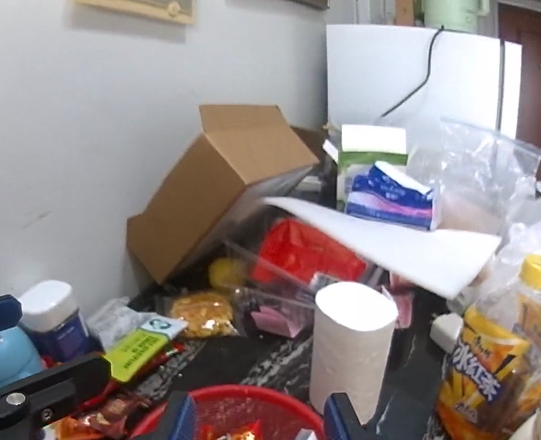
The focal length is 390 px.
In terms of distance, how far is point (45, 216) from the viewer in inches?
17.16

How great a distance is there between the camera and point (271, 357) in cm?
44.5

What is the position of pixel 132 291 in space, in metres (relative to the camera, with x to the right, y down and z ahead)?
(-0.225, 0.111, 0.591)

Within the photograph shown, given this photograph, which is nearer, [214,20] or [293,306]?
[293,306]

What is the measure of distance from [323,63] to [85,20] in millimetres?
868

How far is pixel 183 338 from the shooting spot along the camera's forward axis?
477mm

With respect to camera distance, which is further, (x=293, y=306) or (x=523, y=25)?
(x=523, y=25)

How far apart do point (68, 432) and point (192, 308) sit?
0.234m

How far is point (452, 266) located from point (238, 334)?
0.283 m

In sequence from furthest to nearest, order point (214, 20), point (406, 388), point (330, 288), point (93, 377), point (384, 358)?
point (214, 20) > point (406, 388) > point (330, 288) > point (384, 358) > point (93, 377)

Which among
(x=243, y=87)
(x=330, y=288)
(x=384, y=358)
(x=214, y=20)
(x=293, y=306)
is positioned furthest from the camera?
(x=243, y=87)

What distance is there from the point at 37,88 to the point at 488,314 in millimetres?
539

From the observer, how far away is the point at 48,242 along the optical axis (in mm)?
443

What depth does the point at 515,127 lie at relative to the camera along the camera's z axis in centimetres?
81.4

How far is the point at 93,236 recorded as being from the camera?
0.511 meters

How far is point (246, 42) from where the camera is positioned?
0.779 meters

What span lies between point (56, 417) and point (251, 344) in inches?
14.94

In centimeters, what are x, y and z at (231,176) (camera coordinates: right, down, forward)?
(-4.5, -5.1, 45.1)

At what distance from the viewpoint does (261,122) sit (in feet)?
1.895

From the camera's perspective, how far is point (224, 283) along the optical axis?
539mm

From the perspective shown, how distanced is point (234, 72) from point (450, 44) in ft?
1.711

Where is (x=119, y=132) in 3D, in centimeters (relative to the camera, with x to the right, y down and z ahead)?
(-21.9, -13.8, 53.0)

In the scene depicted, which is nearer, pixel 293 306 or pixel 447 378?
pixel 447 378
